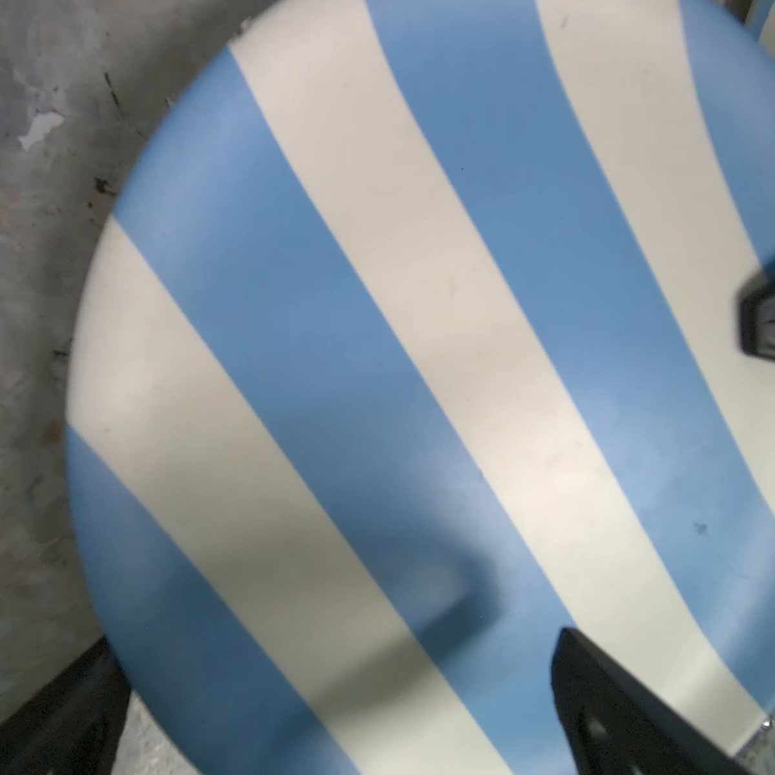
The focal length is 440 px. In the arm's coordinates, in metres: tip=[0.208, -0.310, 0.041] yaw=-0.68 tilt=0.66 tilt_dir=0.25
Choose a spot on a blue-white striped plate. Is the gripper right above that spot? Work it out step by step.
Blue-white striped plate: pixel (431, 434)
Where the gripper would land: (327, 635)
Offset right in the picture ≈ 0.019 m
Offset up in the picture ≈ 0.043 m
Picture right, in the arm's axes = (cos(yaw), sin(yaw)) = (cos(-0.68), sin(-0.68)) = (0.778, -0.629)
Picture up, in the arm's axes = (-sin(yaw), cos(yaw)) = (0.629, 0.778)
Move = offset right * picture right + offset up * picture up = 0.019 * (0.778, -0.629) + 0.043 * (0.629, 0.778) = (0.042, 0.022) m
New position = tip + move = (0.208, -0.310) + (0.042, 0.022) = (0.250, -0.288) m
Distance to move = sqrt(0.042^2 + 0.022^2) = 0.047 m
Lined up (within 0.02 m)? 0.047 >= 0.02, so no
